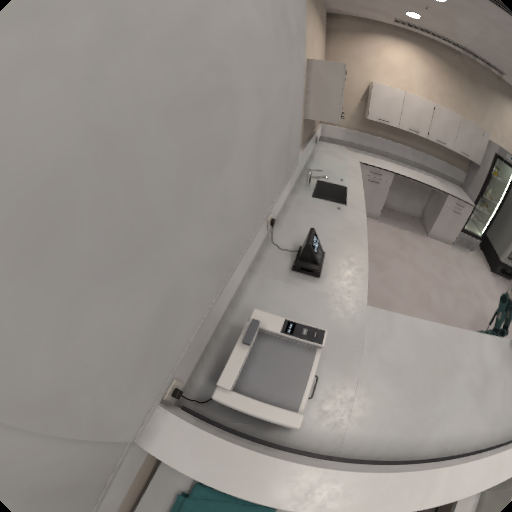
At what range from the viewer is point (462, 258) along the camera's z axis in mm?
2475

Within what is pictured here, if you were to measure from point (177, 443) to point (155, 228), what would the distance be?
55.8cm

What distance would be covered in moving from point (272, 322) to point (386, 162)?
3.283 m

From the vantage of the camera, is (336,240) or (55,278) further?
(336,240)

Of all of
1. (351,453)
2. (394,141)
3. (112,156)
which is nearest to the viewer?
(112,156)

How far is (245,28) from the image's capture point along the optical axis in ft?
1.074

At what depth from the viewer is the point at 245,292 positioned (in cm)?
111.5

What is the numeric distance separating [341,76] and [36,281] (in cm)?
216.2

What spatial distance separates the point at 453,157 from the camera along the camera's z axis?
2266 mm

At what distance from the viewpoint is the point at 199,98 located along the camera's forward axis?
0.322m

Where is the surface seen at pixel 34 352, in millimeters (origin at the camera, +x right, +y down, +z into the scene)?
(-274, 119, 140)

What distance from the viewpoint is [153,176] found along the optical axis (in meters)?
0.297

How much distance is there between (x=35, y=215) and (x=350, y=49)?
3.914 m

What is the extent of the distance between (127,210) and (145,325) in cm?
22.6

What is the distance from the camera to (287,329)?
2.426ft

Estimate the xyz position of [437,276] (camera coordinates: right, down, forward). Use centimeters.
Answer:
(257.0, 29.0, 224.6)

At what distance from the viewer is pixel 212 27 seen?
0.244 metres

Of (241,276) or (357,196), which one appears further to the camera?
(357,196)

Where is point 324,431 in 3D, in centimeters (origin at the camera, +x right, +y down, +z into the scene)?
(27.4, 70.1, 61.9)

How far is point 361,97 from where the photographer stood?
7.931ft

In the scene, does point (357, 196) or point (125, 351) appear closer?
point (125, 351)

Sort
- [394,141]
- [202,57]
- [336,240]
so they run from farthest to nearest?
[394,141] → [336,240] → [202,57]

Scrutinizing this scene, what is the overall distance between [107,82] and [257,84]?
51.1 cm
